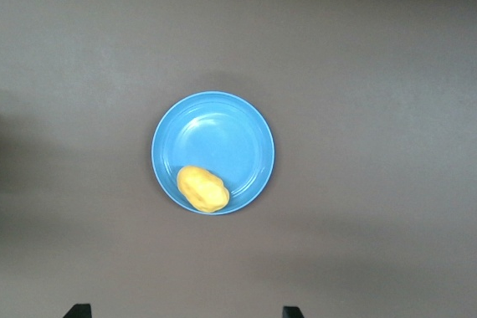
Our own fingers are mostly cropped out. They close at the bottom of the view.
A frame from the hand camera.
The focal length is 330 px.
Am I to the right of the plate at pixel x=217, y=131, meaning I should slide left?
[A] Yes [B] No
[B] No
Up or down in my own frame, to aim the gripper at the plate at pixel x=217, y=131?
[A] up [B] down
[A] up
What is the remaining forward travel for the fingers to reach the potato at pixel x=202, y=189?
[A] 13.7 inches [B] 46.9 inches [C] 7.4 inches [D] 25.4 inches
[A] 13.7 inches
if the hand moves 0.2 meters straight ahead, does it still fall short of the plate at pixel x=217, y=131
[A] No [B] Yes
[B] Yes
